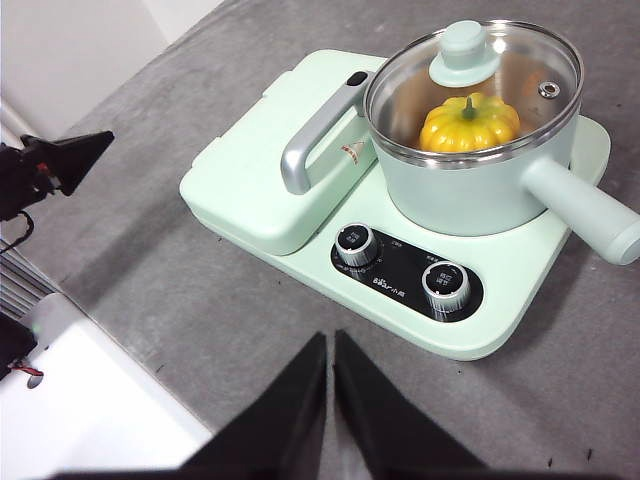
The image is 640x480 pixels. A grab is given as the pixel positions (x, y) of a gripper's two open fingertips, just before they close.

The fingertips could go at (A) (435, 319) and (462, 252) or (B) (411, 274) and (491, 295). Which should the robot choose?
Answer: B

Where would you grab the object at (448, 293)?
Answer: [[410, 296], [485, 284]]

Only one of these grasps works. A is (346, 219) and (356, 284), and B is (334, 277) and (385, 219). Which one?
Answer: A

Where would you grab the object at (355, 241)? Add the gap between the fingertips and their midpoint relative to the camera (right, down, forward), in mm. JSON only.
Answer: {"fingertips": [[338, 221], [380, 281]], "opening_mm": 79, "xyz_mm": [26, 9, 387]}

